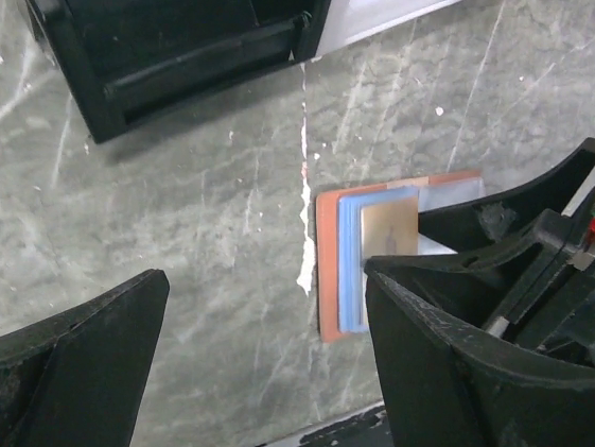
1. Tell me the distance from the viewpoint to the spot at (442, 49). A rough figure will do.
30 centimeters
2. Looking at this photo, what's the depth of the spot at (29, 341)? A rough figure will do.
8 centimeters
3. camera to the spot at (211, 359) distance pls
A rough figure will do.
25 centimeters
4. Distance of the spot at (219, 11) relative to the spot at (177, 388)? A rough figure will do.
21 centimeters
